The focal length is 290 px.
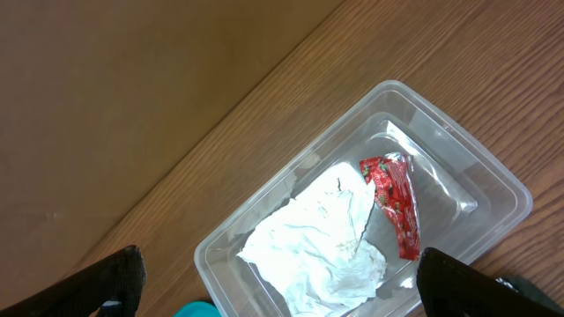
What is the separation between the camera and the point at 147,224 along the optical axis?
0.50 m

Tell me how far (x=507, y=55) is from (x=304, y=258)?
0.38 metres

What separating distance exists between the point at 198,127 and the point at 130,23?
0.21 meters

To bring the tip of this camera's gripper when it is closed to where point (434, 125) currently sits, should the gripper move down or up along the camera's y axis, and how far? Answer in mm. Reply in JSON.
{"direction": "up", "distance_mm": 69}

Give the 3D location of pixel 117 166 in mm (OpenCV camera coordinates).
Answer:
(-238, 15, 417)

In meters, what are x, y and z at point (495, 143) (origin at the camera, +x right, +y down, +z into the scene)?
(0.274, -0.016, 0.359)

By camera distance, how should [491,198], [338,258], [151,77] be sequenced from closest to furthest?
1. [491,198]
2. [151,77]
3. [338,258]

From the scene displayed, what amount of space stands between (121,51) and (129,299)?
0.946 feet

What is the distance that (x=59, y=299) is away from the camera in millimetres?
61

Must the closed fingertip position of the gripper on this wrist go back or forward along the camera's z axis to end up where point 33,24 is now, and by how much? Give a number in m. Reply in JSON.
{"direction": "forward", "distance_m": 0.141}

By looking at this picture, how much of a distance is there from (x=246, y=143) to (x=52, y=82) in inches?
10.38

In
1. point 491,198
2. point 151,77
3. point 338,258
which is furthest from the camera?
point 338,258

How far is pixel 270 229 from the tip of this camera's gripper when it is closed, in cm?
32.3

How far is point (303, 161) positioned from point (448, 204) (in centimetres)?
19.4

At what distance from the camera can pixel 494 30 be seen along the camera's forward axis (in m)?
0.39

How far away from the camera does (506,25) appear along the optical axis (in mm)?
385

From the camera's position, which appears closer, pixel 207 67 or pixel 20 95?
pixel 20 95

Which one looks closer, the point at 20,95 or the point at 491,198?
the point at 20,95

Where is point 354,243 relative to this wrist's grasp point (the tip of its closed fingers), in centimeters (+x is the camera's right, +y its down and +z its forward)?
(9.5, 7.5, 26.6)

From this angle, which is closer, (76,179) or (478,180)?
(478,180)

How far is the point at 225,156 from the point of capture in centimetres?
48.2

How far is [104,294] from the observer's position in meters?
0.07

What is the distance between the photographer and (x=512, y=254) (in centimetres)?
33.0

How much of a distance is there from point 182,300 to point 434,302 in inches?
18.03

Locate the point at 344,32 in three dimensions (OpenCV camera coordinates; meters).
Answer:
(0.104, -0.201, 0.460)

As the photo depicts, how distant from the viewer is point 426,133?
345 mm

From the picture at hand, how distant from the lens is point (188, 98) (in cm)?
40.8
